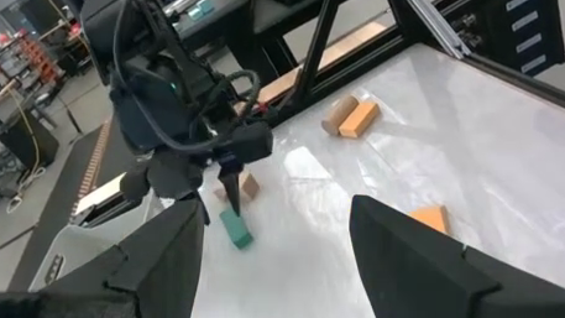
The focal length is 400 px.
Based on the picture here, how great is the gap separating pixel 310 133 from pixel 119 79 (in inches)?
13.85

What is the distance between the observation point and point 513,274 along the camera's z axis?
69 mm

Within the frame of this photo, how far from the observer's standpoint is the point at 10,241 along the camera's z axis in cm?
301.9

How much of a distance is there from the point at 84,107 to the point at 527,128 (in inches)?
203.50

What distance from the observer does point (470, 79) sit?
21.75 inches

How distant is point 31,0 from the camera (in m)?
4.731

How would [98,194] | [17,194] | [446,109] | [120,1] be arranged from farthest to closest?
[17,194] > [98,194] > [446,109] > [120,1]

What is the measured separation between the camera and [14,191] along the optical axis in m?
3.773

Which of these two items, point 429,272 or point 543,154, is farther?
point 543,154

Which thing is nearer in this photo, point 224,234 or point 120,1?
point 120,1

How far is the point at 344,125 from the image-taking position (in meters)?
0.584

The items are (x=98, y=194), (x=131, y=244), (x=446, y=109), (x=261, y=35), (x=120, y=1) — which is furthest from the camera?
(x=261, y=35)

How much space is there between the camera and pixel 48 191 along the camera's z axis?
3.422m

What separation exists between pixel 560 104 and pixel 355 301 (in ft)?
1.001

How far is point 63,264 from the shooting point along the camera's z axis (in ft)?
1.952

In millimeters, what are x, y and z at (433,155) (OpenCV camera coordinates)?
(173, -5, 485)

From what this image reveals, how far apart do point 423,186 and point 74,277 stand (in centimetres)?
43.8

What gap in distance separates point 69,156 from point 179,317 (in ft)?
14.317

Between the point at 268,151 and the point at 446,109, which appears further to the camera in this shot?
the point at 446,109

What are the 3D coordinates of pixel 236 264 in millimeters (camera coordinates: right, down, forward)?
(-58, 130, 500)

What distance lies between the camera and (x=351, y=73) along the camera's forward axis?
68.9 centimetres

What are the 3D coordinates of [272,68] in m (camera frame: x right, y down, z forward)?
(-0.029, -0.242, 1.067)

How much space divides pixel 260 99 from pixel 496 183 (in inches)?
18.38
